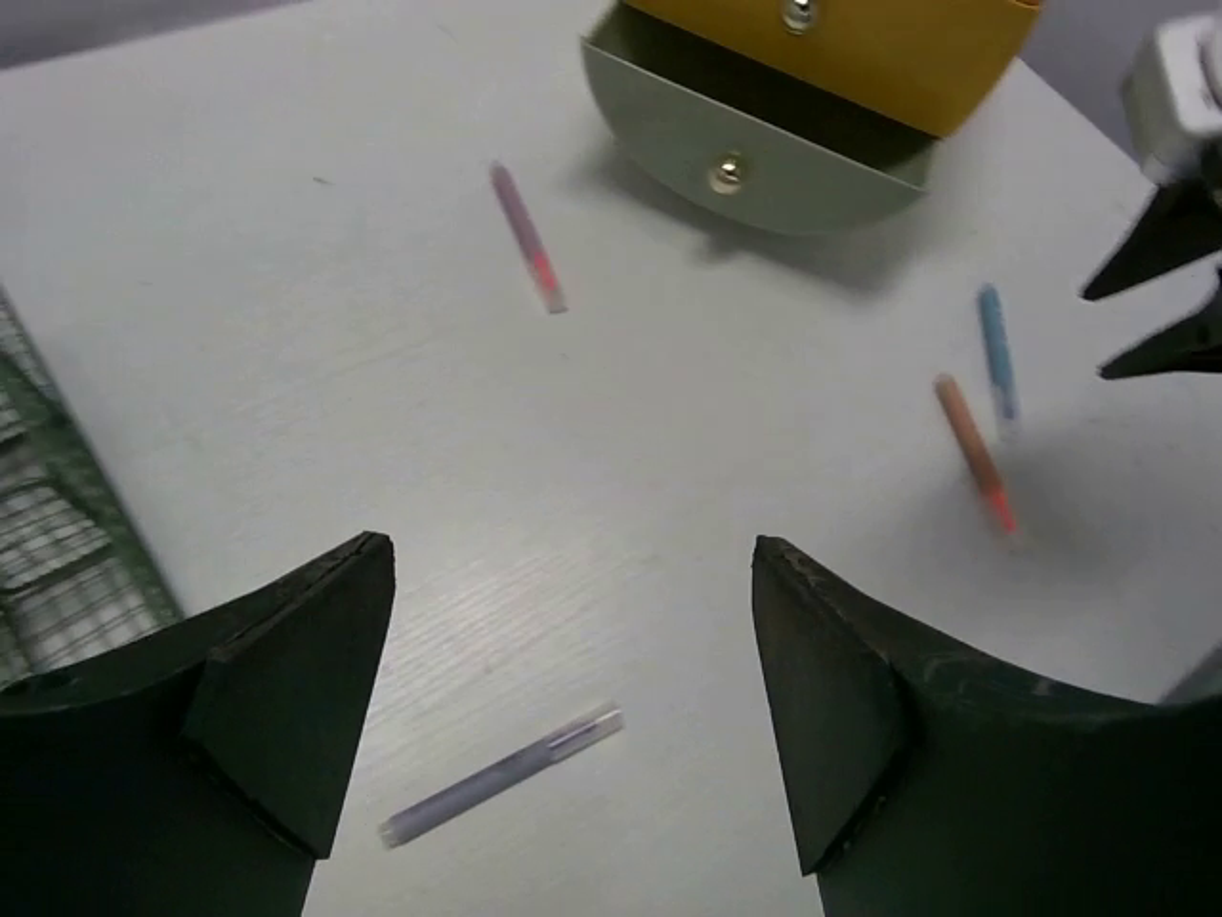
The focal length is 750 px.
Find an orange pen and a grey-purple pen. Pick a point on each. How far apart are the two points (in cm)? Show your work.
Orange pen: at (948, 392), depth ≈ 47.2 cm
Grey-purple pen: at (503, 182), depth ≈ 49.9 cm
Difference in the image plane ≈ 31.9 cm
Depth difference = 49.9 - 47.2 = 2.7 cm
Distance = √(difference in the image plane² + depth difference²) = √(31.9² + 2.7²) = 32.0 cm
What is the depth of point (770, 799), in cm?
36.0
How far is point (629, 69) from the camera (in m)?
0.429
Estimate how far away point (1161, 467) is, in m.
0.476
